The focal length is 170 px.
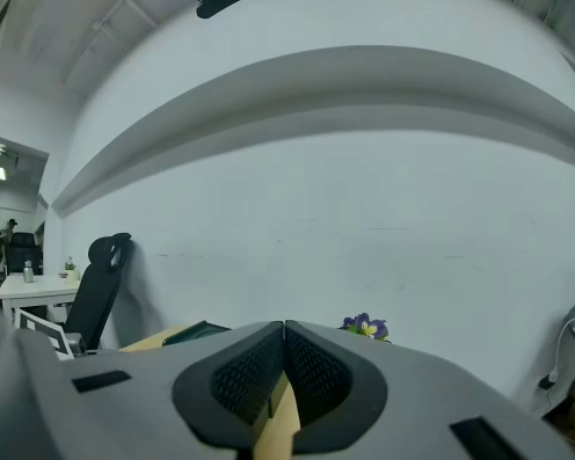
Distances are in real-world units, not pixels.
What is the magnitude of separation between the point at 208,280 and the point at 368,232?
0.480 meters

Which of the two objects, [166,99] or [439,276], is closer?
[439,276]

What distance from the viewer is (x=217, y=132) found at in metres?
0.563

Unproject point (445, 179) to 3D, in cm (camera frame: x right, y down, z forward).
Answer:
(42.5, -14.1, 37.0)

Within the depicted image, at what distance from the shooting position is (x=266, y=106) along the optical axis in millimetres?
522

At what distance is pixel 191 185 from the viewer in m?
0.563

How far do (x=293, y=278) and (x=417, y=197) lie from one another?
384 millimetres

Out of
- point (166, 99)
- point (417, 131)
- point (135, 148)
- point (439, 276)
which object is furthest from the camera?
point (135, 148)

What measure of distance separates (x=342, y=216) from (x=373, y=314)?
25.9cm

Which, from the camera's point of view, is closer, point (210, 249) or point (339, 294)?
point (339, 294)

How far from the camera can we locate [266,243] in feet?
1.537

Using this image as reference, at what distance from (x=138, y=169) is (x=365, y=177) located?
38.28 inches

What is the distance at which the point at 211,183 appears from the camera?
540 mm

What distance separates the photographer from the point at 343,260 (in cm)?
41.5

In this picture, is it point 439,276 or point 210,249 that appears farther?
point 210,249

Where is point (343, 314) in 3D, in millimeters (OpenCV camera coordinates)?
(141, 210, 399)

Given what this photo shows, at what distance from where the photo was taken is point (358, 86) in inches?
16.89

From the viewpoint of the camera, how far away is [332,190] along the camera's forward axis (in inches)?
17.37

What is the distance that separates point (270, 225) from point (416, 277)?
0.400 meters

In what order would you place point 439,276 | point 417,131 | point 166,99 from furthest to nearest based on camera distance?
1. point 166,99
2. point 417,131
3. point 439,276

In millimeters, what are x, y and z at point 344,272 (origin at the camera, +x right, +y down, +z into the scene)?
(141, 105, 410)

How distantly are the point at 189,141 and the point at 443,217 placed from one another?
0.875 m

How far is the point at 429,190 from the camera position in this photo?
0.380 m
